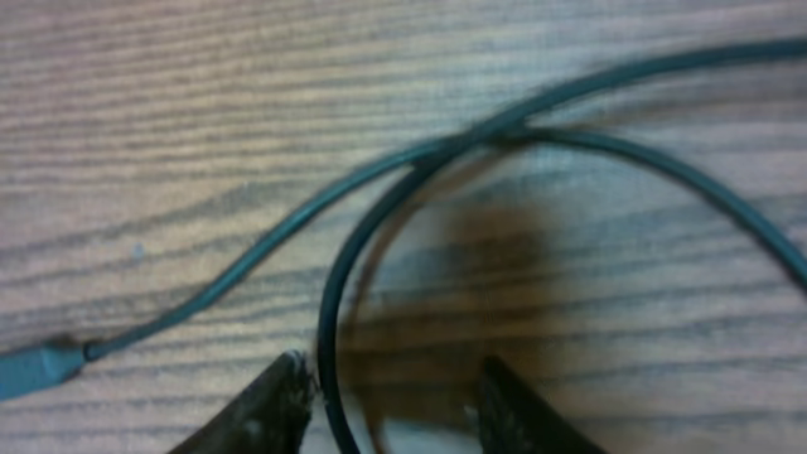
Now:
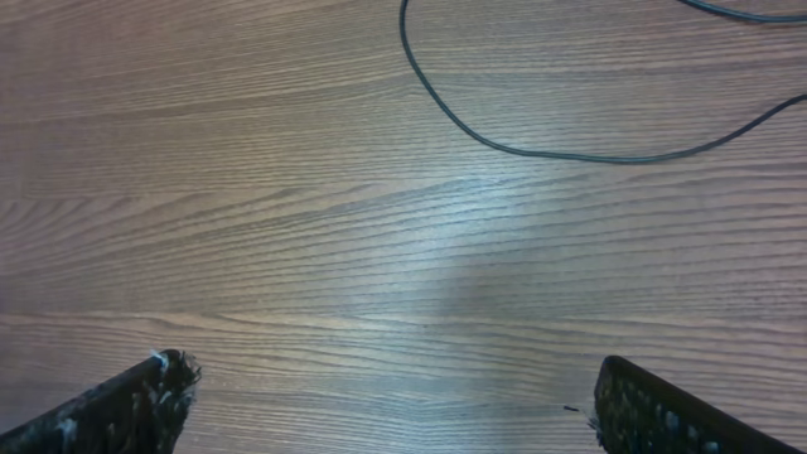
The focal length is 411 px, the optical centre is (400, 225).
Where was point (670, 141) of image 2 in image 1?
out of view
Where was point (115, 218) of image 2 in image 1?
out of view
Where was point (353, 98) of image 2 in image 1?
out of view
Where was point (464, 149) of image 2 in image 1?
out of view
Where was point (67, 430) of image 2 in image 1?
on the gripper
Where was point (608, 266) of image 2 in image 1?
out of view
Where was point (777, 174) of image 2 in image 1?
out of view
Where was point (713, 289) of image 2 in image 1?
out of view
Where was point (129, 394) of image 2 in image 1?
on the gripper
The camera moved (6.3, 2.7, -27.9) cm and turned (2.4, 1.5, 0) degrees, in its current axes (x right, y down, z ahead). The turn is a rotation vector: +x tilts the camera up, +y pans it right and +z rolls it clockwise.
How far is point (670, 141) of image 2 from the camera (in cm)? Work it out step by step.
Match in image 1: out of view, so can't triangulate
Depth ≈ 33.3 cm
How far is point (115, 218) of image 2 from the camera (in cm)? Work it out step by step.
Match in image 1: out of view, so can't triangulate
Depth ≈ 42.3 cm
